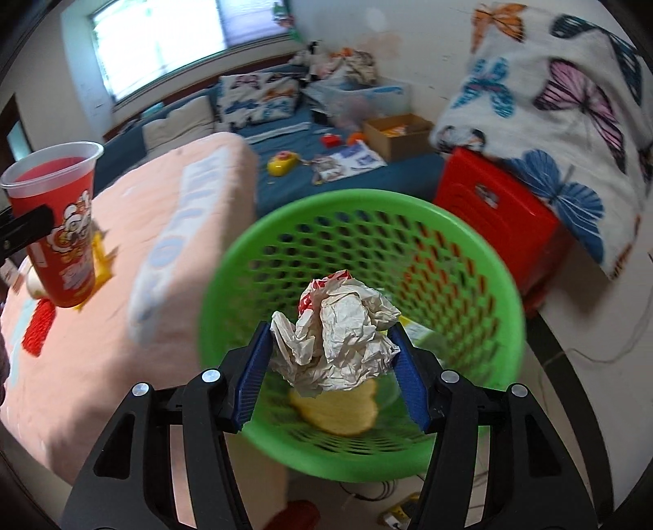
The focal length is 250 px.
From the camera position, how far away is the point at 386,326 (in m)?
0.103

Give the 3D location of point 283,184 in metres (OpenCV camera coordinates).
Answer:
(-0.166, -0.286, 0.871)

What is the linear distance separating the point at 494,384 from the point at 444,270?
0.498ft

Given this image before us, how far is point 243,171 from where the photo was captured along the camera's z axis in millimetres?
394

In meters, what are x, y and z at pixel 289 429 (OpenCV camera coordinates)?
(-0.030, 0.124, 0.156)

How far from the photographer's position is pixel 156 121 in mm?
1342

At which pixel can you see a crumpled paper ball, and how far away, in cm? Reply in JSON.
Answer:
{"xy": [338, 334], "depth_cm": 9.3}

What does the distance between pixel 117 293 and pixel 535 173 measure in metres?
0.629

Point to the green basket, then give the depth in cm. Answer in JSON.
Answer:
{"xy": [481, 261], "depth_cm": 20.9}

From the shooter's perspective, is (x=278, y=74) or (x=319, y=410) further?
(x=278, y=74)

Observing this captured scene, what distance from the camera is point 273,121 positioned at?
1.430 metres

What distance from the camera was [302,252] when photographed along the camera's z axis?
0.977 feet

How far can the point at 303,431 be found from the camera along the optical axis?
175 mm

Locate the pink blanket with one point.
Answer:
(102, 326)

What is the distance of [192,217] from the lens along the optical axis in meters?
0.292

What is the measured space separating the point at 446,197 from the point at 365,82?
0.989m

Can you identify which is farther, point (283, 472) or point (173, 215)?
point (173, 215)

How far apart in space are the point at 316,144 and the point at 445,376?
1.125 m

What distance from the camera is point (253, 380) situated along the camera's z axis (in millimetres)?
82

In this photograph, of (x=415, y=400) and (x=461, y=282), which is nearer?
(x=415, y=400)
